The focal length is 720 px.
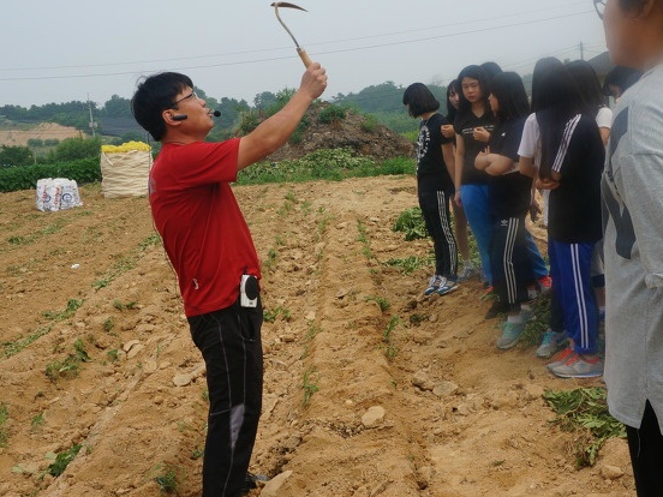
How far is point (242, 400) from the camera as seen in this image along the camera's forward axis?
3145 millimetres

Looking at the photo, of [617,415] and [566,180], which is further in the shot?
[566,180]

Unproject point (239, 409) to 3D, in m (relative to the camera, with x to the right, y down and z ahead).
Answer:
(-0.37, 0.68, 3.14)

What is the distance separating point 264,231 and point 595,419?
805cm

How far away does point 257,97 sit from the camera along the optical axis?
49.4 metres

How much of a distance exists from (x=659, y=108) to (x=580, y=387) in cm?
291

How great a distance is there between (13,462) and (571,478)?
3310 millimetres

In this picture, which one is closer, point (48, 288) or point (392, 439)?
point (392, 439)

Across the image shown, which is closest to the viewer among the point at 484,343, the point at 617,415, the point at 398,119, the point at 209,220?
the point at 617,415

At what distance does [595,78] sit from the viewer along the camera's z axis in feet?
13.1

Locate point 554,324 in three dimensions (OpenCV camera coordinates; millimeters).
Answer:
(1404, 481, 4415)

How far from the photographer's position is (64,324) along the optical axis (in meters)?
6.72

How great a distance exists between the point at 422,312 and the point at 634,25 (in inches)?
193

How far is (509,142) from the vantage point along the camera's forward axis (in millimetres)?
4772

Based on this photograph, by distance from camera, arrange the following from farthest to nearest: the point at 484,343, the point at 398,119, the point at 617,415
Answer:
the point at 398,119
the point at 484,343
the point at 617,415

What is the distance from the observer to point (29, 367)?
5.75 metres

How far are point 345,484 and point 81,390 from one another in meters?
2.80

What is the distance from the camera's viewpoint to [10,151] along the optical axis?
49284 millimetres

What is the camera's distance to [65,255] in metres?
11.1

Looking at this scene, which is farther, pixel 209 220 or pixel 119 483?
pixel 119 483

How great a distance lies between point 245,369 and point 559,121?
7.09 feet

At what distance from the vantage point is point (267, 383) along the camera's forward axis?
518 cm

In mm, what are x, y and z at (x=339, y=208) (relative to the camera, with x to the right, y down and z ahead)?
(163, -684, 12364)
